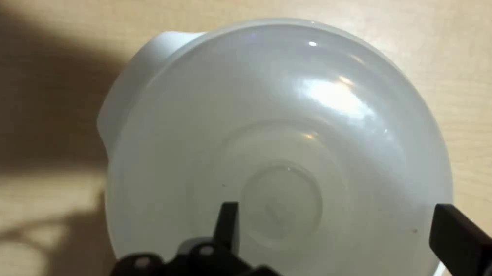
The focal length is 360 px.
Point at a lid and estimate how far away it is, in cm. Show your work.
Pixel: (239, 90)
Opposite edges: (127, 121), (451, 186)
Apparent span = √((451 - 127)² + (186 - 121)²) = 330 px
Actual span ≈ 16.8 cm
Distance from the camera = focal length × actual span / apparent span = 360 × 16.8 / 330 = 18.3 cm
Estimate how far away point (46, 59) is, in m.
0.291
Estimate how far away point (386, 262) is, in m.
0.191
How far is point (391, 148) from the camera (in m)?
0.183
